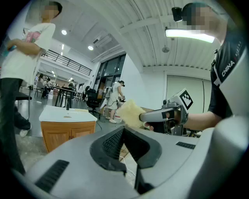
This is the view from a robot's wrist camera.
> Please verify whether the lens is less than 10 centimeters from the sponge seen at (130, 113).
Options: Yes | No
No
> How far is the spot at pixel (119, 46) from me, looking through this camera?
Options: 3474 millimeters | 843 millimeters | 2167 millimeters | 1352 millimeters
3474 millimeters
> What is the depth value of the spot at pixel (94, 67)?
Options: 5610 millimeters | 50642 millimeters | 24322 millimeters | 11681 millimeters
5610 millimeters
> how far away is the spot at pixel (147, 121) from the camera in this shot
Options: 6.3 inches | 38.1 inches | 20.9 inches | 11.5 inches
6.3 inches
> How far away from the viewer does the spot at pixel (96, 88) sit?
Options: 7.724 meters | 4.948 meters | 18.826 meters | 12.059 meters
4.948 meters
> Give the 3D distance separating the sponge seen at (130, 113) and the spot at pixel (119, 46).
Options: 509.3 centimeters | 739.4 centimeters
509.3 centimeters
